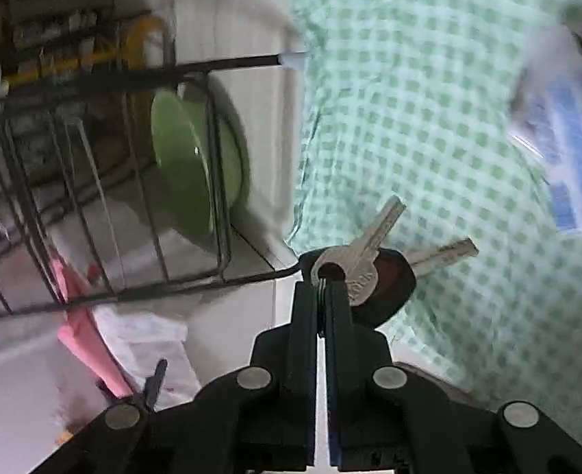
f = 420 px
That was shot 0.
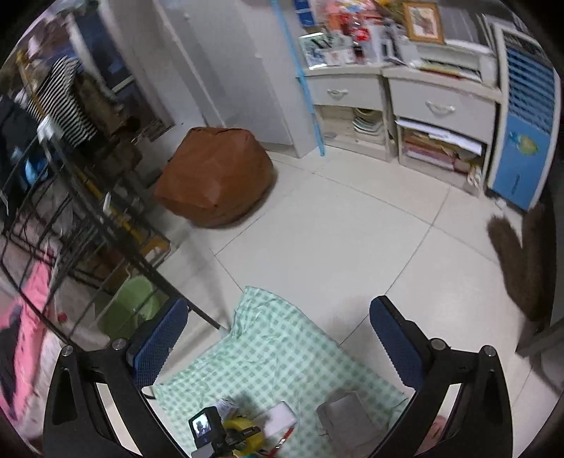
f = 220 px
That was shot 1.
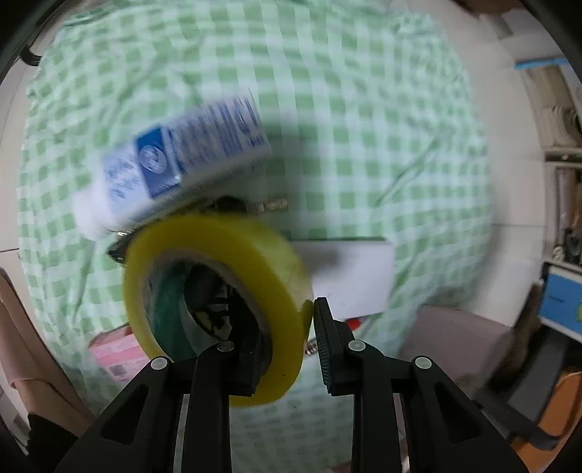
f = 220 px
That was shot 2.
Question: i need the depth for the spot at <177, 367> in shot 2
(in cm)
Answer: 6.4 cm.

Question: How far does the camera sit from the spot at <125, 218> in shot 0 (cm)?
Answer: 89.2 cm.

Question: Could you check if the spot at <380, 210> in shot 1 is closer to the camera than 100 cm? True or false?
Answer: True.

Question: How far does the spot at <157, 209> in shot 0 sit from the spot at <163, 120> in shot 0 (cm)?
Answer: 21.9 cm.

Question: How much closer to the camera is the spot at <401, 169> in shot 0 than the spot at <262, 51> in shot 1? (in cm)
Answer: 15.2 cm.

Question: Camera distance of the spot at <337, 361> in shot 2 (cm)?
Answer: 6.7 cm.

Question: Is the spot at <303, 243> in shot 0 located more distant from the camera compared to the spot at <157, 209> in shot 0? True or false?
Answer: False.

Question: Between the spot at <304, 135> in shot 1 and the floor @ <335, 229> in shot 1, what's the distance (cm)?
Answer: 59.9 cm.

